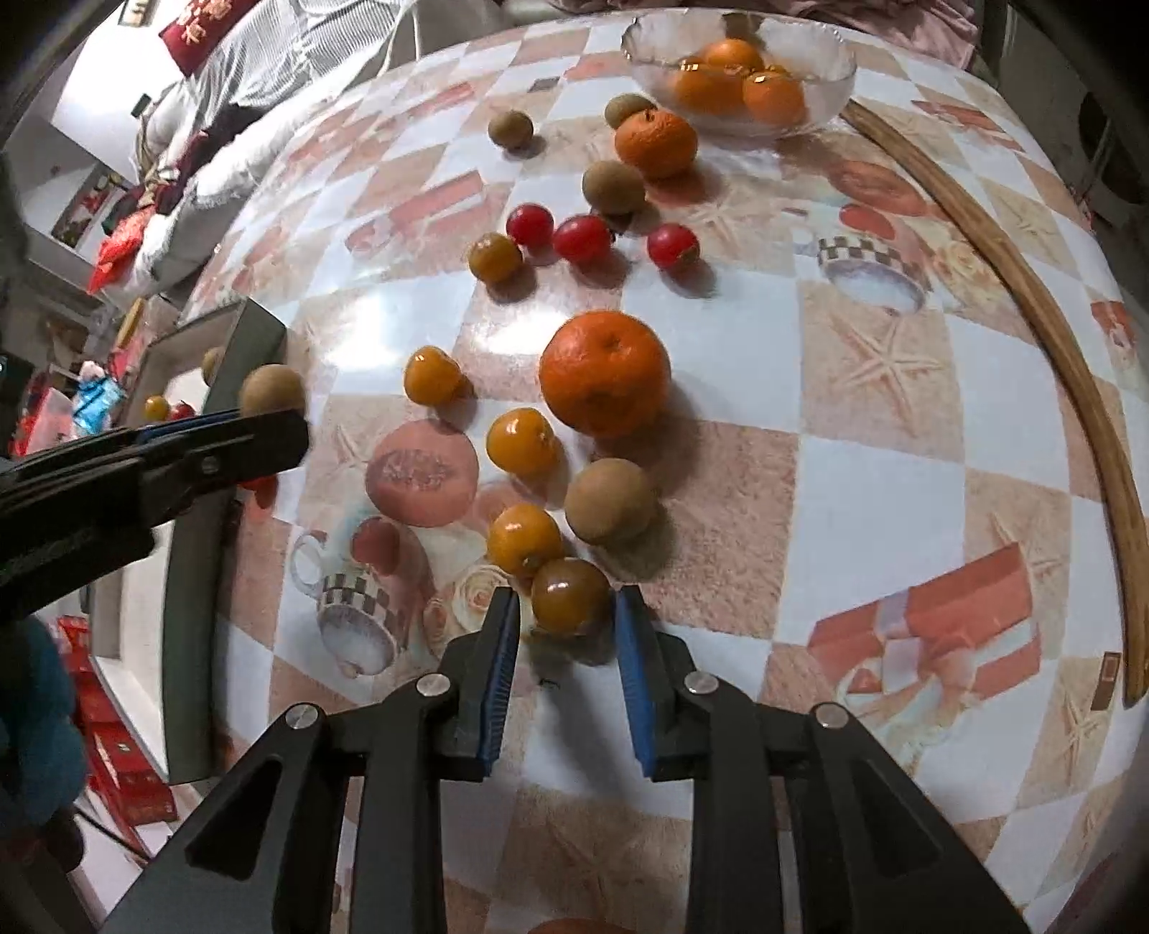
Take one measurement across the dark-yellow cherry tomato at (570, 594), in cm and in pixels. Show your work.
Physical size ≈ 2.3 cm
Endpoints: (570, 557), (570, 637)
Size in the image = 637 - 557 = 80 px
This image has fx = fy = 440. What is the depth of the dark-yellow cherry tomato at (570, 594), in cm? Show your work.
Depth = focal length × physical size / size in the image = 440 × 2.3 / 80 = 12.6 cm
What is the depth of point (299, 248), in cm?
23.9
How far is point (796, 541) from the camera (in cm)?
11.9
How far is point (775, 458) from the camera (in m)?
0.126
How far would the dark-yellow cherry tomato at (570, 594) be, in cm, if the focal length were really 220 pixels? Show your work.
Depth = focal length × physical size / size in the image = 220 × 2.3 / 80 = 6.3 cm
